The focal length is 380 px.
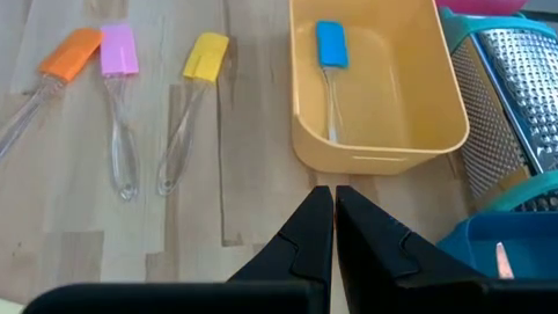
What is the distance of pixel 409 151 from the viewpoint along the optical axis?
0.274 m

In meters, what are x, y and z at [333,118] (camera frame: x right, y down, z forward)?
(0.055, -0.038, 0.372)

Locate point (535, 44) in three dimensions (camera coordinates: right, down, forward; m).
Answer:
(0.246, -0.107, 0.339)

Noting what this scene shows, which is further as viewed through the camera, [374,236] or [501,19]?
[501,19]

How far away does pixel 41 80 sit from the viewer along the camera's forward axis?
34.4cm

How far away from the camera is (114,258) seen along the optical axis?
0.293 metres

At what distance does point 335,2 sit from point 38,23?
290 millimetres

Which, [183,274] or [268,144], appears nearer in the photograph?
[183,274]

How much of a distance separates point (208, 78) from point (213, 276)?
7.16 inches

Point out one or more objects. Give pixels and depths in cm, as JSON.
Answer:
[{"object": "blue spatula", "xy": [331, 45], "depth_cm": 40.0}]

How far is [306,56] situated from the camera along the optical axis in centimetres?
39.9

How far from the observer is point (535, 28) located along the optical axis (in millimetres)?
355

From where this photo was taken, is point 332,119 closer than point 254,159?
No

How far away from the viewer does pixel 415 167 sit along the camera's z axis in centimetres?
36.6

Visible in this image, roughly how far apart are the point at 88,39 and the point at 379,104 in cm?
29.0

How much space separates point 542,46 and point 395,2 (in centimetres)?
14.8

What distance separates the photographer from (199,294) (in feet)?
0.118

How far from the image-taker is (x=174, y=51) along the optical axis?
0.379 m
